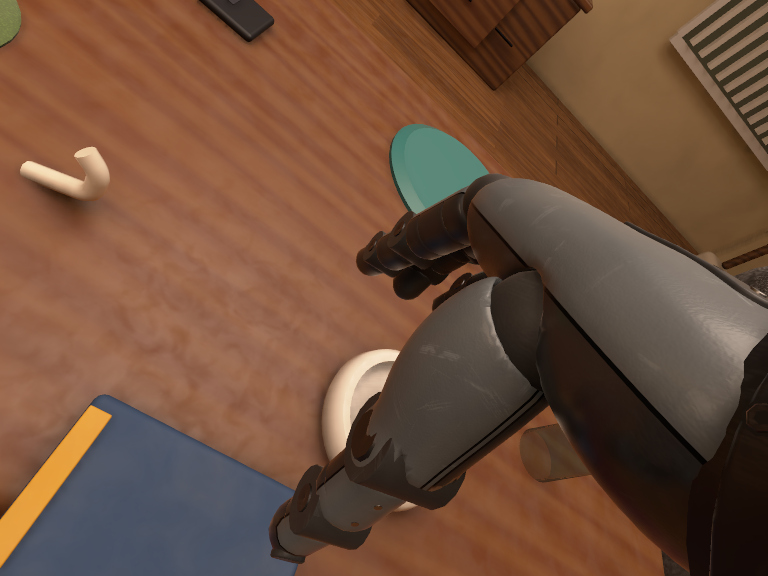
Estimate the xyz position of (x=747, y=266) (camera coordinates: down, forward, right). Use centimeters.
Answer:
(-15.8, 324.3, 267.6)

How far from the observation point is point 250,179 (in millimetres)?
564

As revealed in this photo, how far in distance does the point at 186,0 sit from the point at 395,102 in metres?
0.39

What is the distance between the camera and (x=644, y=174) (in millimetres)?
3223

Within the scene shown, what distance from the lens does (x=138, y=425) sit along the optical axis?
35.7cm

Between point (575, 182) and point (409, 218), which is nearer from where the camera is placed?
point (409, 218)

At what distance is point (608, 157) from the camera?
123.90 inches

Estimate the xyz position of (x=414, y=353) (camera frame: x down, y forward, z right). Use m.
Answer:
(0.014, 0.095, 0.007)

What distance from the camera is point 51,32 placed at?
0.48 metres

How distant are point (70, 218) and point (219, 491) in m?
0.29

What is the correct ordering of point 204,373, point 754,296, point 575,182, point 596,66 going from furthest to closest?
1. point 596,66
2. point 575,182
3. point 204,373
4. point 754,296

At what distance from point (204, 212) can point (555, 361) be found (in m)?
0.50

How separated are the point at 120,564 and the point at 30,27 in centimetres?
53.5

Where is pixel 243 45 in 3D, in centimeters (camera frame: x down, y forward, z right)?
(-36.5, 66.3, -21.1)

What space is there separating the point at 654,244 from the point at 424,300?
590 mm

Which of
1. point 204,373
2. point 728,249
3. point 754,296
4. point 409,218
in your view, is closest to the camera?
point 754,296

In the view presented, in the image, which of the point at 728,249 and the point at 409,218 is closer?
the point at 409,218

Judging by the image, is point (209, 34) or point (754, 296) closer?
point (754, 296)

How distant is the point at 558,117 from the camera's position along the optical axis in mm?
2834

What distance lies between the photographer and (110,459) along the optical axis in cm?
33.7

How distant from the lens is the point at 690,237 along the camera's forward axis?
11.435 feet

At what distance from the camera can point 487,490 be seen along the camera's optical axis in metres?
0.59

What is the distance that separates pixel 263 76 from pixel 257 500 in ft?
1.90
